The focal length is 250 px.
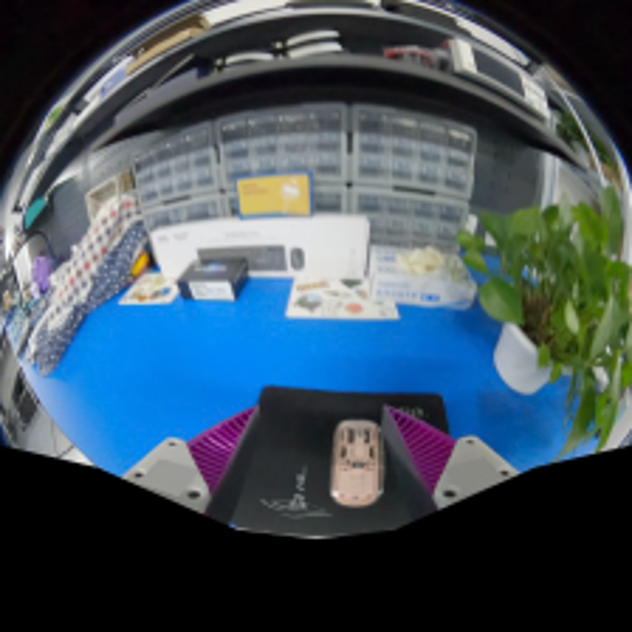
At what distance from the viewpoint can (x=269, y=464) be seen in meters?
0.249

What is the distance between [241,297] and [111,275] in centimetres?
43.9

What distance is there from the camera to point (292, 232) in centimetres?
48.8

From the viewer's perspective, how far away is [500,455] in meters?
0.218

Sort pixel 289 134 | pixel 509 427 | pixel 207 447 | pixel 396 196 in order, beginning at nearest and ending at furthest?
pixel 207 447 < pixel 509 427 < pixel 289 134 < pixel 396 196

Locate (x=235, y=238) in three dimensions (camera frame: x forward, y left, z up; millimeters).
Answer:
(506, 178, 169)

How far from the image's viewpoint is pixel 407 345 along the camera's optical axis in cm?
39.2

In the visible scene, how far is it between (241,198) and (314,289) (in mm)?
246

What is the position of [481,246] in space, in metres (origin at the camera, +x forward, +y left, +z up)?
(0.301, -0.248, 0.103)

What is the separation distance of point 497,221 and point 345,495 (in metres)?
0.441

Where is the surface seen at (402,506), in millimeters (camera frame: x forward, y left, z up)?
(197, -95, -212)

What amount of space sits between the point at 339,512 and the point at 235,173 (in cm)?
63.1

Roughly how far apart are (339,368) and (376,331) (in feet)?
0.343

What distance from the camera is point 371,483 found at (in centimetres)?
21.2

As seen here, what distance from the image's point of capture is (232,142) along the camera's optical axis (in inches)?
16.43

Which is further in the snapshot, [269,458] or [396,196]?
[396,196]

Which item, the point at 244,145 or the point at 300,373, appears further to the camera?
the point at 244,145

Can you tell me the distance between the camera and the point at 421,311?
45.8 centimetres

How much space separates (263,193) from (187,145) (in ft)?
0.849

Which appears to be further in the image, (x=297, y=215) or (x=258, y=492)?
(x=297, y=215)

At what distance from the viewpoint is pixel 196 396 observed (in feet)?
1.057

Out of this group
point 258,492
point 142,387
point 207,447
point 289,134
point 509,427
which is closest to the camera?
point 207,447

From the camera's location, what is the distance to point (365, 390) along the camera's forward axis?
1.082ft
